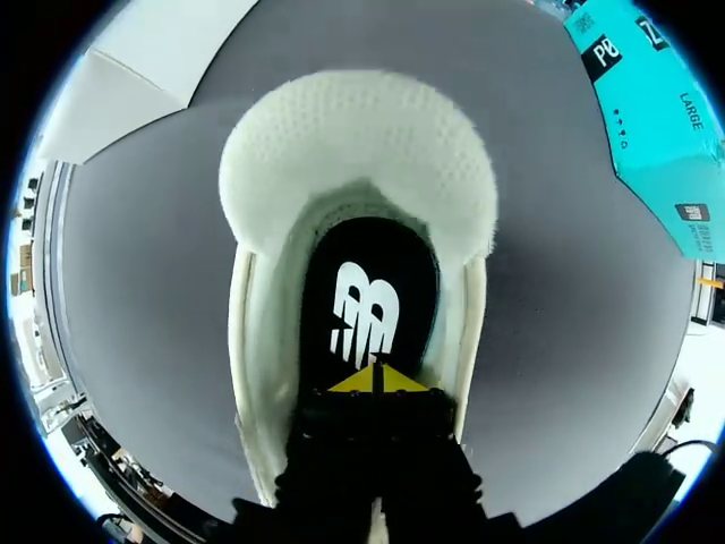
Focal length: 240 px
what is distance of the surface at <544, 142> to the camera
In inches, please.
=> 5.0
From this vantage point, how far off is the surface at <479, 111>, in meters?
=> 0.125
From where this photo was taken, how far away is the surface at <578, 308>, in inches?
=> 5.8
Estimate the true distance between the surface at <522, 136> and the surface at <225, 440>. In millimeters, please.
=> 371
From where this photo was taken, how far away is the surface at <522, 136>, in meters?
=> 0.128
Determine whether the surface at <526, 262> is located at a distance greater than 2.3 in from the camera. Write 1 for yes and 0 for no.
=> 1
